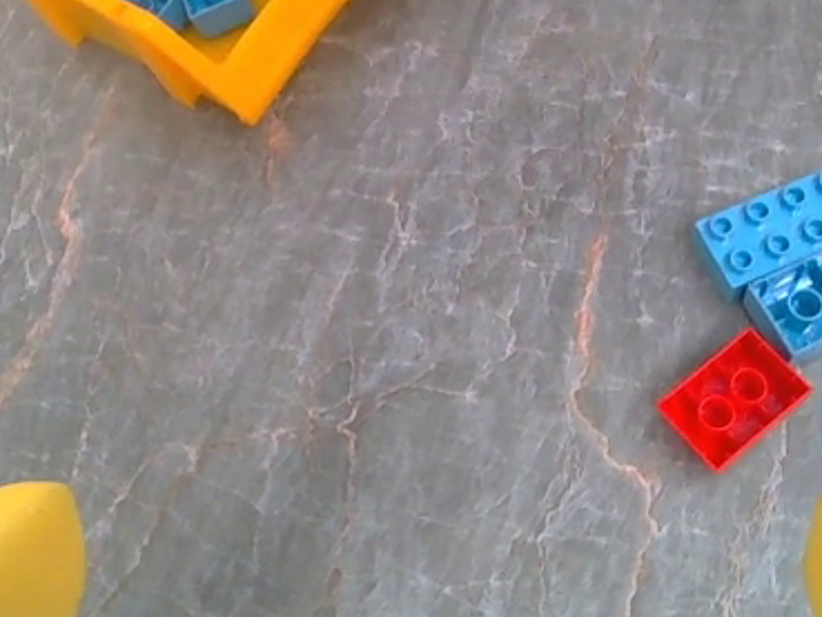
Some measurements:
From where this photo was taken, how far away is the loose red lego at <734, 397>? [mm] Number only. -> 322
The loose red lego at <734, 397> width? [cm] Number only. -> 3.2
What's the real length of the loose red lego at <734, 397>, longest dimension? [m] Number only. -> 0.047
